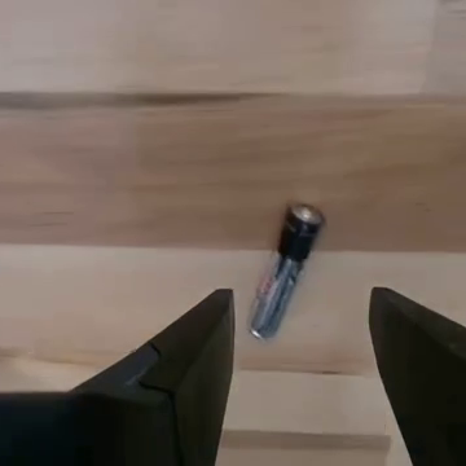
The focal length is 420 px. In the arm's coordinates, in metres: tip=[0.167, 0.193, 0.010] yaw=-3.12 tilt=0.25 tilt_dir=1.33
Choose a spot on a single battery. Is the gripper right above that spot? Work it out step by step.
Single battery: pixel (284, 267)
Where the gripper would land: (308, 264)
Gap right in the picture ≈ -0.007 m
Gap up in the picture ≈ -0.001 m
Picture right, in the arm's axes = (cos(yaw), sin(yaw)) = (cos(-3.12), sin(-3.12)) = (-1.000, -0.022)
Picture up, in the arm's axes = (-sin(yaw), cos(yaw)) = (0.022, -1.000)
Move = gap right × picture right + gap up × picture up = -0.007 × (-1.000, -0.022) + (-0.001) × (0.022, -1.000) = (0.007, 0.001) m
Target = tip + move = (0.167, 0.193) + (0.007, 0.001) = (0.174, 0.194) m
Distance to move = √(0.007² + 0.001²) = 0.007 m
Lined up (within 0.02 m)? 0.007 < 0.02, so yes
